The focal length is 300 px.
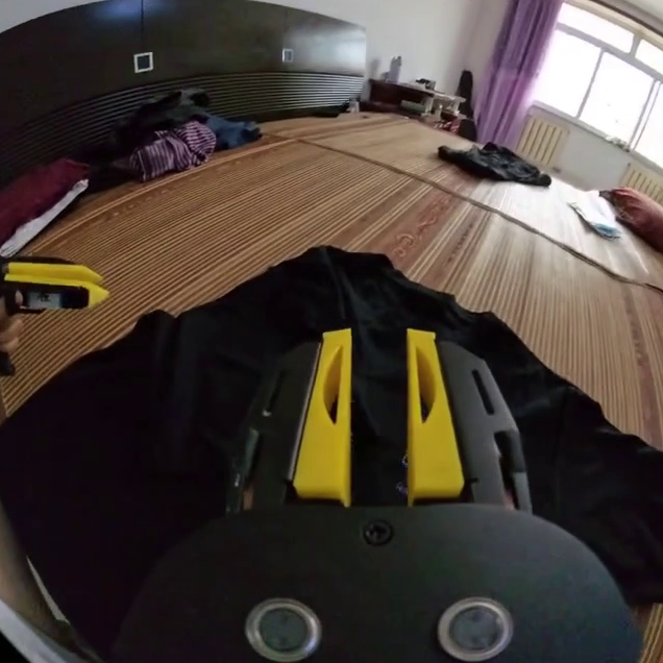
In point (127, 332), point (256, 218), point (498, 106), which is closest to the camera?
point (127, 332)

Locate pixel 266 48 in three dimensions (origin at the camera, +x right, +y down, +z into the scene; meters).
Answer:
(-0.379, -1.292, 0.976)

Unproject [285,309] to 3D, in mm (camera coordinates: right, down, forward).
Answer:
(-63, -29, 394)

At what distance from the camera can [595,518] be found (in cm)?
21.2

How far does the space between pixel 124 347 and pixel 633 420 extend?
0.74m

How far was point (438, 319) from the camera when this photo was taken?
1.319 feet

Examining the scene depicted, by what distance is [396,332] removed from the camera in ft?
1.25

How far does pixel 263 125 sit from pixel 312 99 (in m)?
0.49

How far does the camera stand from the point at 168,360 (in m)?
0.33

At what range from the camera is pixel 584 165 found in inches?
96.31

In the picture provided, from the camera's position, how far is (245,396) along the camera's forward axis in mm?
311

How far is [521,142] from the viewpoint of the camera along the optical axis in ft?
9.12

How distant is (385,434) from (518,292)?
0.38m

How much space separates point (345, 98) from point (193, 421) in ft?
6.52

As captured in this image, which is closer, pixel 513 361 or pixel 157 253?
pixel 513 361

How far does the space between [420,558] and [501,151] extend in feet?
5.32

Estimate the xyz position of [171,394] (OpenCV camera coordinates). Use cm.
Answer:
(-17.9, 7.2, 30.6)

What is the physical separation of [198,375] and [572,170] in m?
4.47

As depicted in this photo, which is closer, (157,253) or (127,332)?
(127,332)

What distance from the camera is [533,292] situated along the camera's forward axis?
18.44 inches

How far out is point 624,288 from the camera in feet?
1.64

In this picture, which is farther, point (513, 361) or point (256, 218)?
point (256, 218)

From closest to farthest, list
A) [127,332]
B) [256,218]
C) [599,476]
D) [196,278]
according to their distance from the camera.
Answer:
[599,476] < [127,332] < [196,278] < [256,218]
